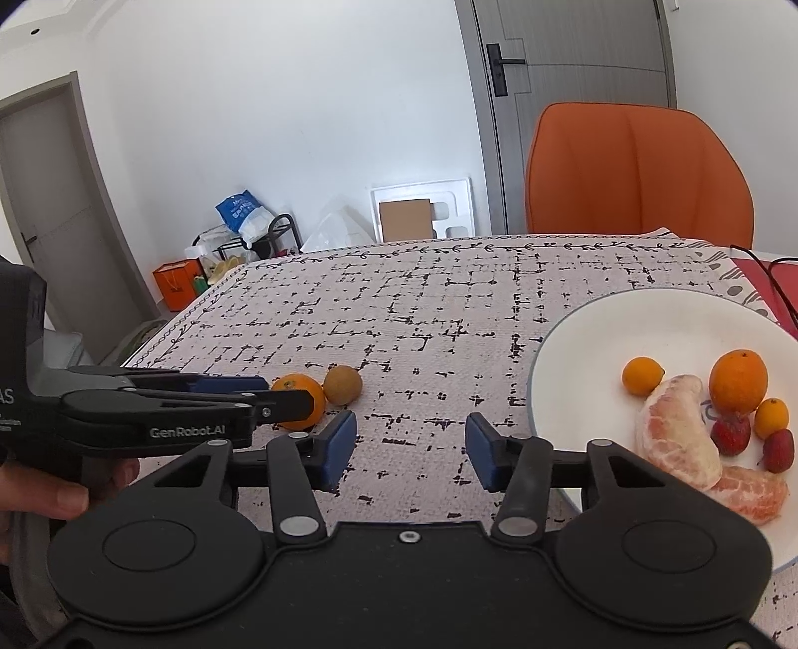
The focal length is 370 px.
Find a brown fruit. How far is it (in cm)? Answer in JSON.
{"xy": [342, 382], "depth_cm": 24.4}
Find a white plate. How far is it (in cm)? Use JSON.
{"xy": [577, 400], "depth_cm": 19.3}
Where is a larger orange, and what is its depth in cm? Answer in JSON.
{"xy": [314, 388], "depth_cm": 23.3}
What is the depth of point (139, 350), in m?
0.389
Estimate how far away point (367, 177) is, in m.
1.654
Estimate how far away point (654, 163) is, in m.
0.542
